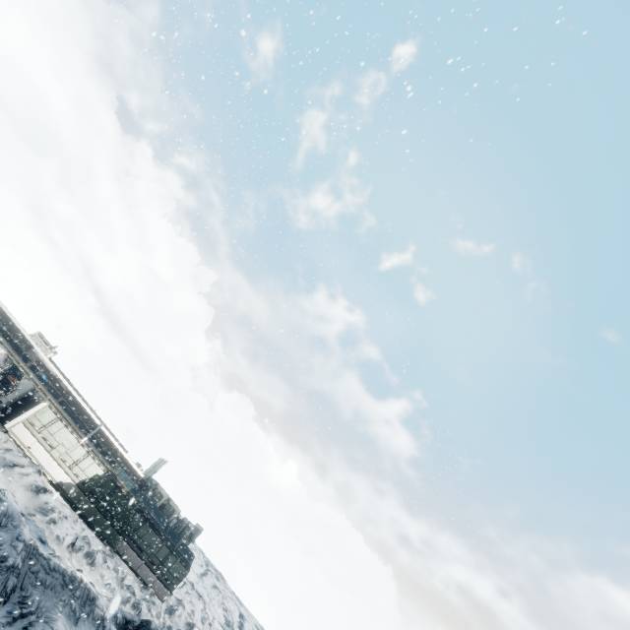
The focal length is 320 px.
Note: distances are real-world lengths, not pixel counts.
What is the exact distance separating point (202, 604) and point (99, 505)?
20.6 m

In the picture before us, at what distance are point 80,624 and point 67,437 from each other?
54.4ft

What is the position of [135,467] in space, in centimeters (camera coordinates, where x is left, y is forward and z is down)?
(1654, 2900, 1400)

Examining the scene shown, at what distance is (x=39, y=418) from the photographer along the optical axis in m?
23.8

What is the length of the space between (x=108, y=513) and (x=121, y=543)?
102 inches

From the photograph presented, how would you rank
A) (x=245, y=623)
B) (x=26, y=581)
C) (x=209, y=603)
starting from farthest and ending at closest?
(x=245, y=623) → (x=209, y=603) → (x=26, y=581)

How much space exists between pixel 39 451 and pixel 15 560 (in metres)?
16.7

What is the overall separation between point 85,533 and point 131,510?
348 centimetres

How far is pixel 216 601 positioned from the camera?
132ft

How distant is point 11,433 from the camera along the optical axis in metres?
22.7

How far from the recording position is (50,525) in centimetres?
1870

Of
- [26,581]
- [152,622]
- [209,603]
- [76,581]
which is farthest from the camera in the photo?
[209,603]

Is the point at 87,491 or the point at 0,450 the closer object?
the point at 0,450

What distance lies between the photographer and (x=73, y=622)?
1130 centimetres

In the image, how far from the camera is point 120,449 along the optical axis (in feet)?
94.1

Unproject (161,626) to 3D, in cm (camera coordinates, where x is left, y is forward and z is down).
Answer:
(1095, 2253, 2228)

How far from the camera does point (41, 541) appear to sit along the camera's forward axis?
17.1 metres

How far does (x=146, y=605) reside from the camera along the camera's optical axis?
22.0m

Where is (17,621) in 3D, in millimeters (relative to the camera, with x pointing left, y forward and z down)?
(9025, 9547, 9293)

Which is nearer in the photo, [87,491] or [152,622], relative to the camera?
[152,622]

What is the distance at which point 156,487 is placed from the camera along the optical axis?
93.7 feet

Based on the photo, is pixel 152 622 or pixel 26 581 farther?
pixel 152 622

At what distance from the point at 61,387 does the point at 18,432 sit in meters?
4.63
